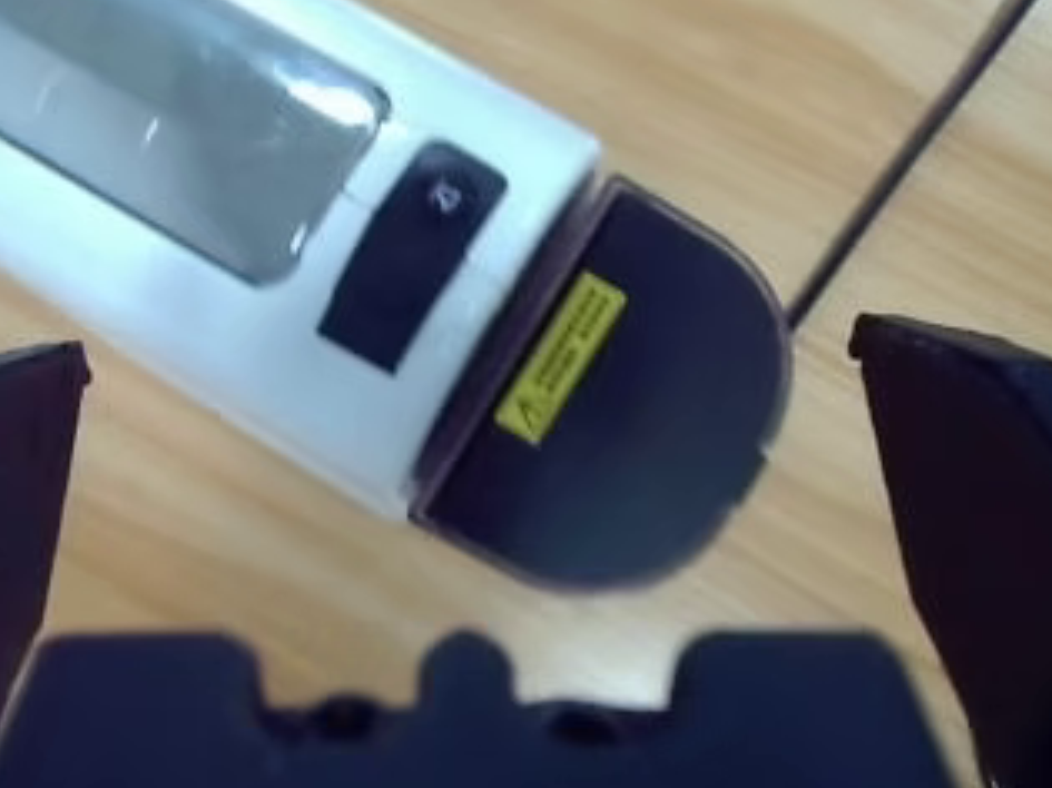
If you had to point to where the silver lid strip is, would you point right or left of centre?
left

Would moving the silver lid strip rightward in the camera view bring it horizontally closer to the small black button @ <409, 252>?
yes

